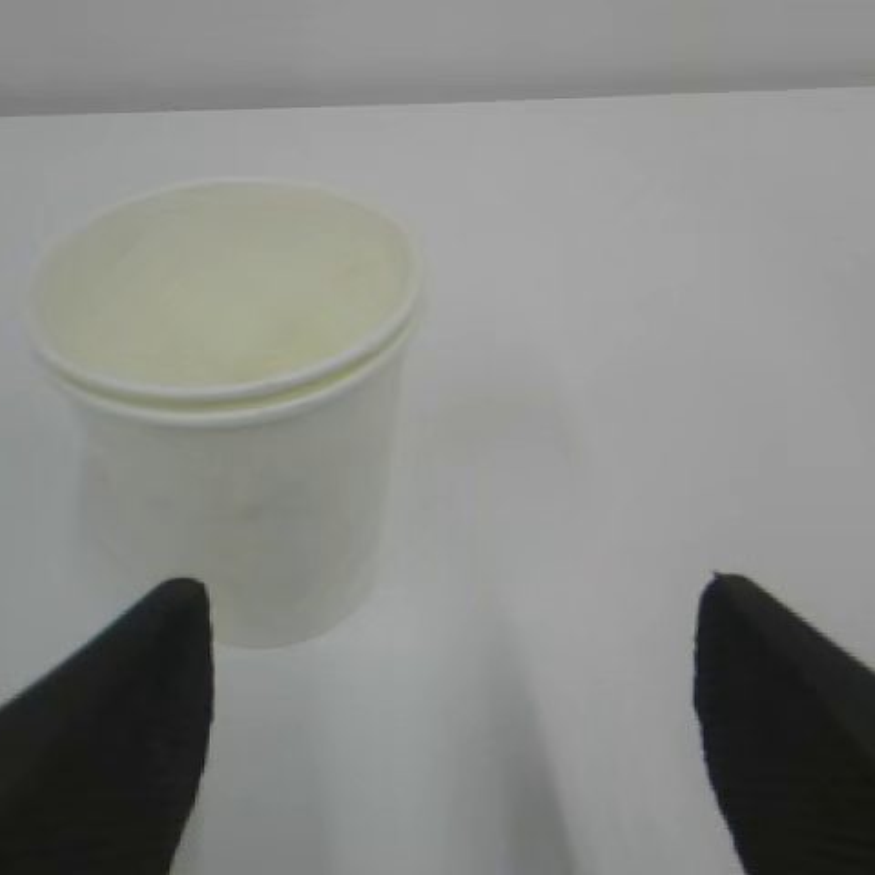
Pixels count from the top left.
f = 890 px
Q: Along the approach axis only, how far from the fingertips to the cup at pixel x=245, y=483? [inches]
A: 2.1
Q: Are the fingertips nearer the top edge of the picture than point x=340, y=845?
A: yes
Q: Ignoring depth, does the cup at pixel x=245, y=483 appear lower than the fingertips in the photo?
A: no
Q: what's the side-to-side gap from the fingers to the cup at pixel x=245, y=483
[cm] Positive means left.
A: 3.9
